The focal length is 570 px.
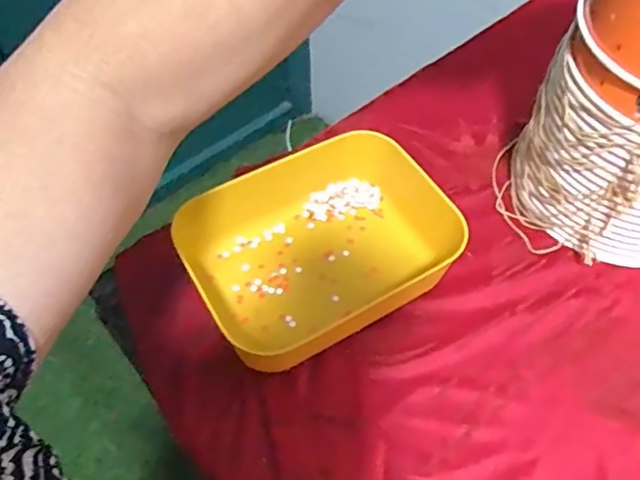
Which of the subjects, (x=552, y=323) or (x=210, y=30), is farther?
(x=552, y=323)

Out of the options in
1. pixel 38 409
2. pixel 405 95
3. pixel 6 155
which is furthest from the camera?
pixel 38 409

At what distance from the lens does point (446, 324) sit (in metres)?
0.427

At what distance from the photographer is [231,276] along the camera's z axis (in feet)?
1.456

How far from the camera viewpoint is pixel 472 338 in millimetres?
422

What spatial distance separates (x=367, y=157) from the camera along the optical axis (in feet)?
1.570

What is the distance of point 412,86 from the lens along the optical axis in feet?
1.893

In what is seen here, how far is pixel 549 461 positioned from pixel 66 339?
3.926 ft

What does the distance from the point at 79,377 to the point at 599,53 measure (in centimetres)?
130.4

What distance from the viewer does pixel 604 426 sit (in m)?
0.384

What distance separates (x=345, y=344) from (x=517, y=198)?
8.03 inches

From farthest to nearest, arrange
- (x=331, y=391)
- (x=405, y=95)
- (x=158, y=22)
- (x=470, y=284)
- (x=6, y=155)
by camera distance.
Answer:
(x=405, y=95), (x=470, y=284), (x=331, y=391), (x=158, y=22), (x=6, y=155)

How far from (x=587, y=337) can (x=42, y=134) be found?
38.3 centimetres

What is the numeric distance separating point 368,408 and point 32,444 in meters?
0.233

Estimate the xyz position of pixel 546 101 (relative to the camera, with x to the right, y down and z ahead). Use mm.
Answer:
(171, -104, 426)

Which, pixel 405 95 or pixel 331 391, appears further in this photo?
pixel 405 95

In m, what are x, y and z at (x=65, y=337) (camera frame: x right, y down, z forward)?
(-0.587, 0.225, 1.309)

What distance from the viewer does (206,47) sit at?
235 millimetres

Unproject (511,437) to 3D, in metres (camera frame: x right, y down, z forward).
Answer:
(0.129, 0.133, 0.382)

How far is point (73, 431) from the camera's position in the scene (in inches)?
49.01

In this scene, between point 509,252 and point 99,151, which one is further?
point 509,252

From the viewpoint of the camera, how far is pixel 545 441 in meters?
0.379

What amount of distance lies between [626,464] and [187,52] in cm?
36.6
